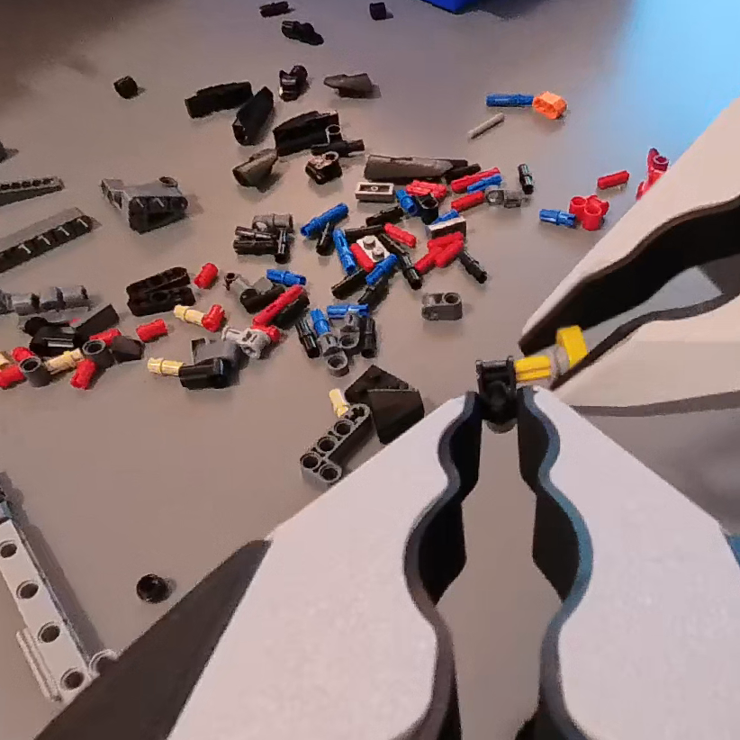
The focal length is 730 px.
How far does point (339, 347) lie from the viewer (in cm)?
26.9

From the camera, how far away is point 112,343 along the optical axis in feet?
0.919

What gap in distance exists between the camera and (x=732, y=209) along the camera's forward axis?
0.435 ft

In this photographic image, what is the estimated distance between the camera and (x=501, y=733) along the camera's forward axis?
17.5 centimetres

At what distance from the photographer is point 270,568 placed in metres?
0.091
